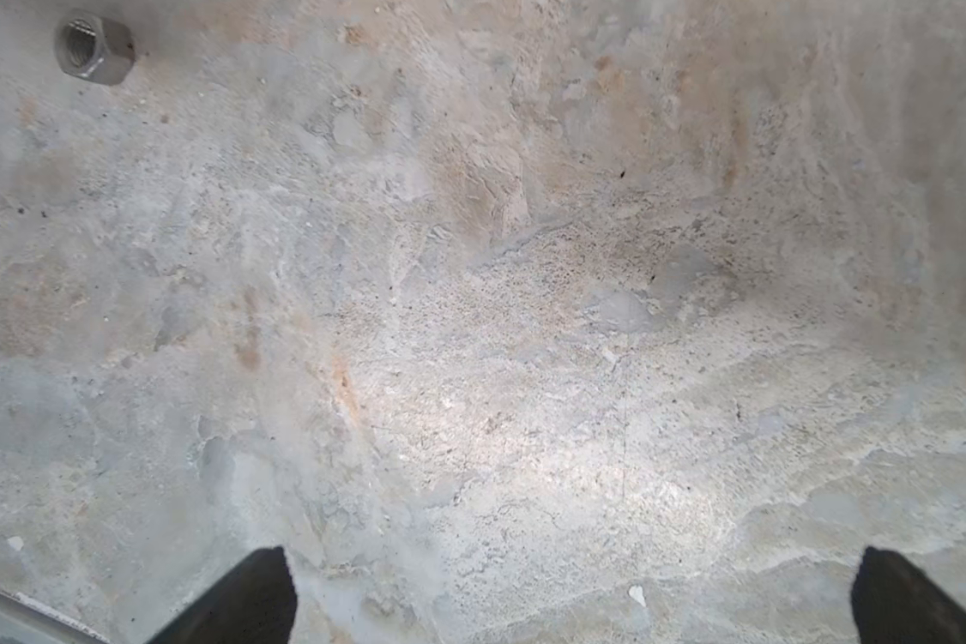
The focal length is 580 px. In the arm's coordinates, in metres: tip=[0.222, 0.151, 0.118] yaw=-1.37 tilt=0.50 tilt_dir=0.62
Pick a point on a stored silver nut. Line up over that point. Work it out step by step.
Stored silver nut: at (92, 40)
Going straight down, the gripper lands at: (631, 400)
Error right in the image: about -0.212 m
Error up in the image: about 0.128 m
Image right, in the arm's axes = (cos(yaw), sin(yaw)) = (cos(-1.37), sin(-1.37)) = (0.199, -0.980)
Image up, in the arm's axes = (-sin(yaw), cos(yaw)) = (0.980, 0.199)
Move = error right * image right + error up * image up = -0.212 * (0.199, -0.980) + 0.128 * (0.980, 0.199) = (0.083, 0.233) m
New position = tip + move = (0.222, 0.151) + (0.083, 0.233) = (0.305, 0.384) m
Length of the move = sqrt(0.083^2 + 0.233^2) = 0.247 m
Lined up to begin with (within 0.02 m)? 0.247 >= 0.02, so no
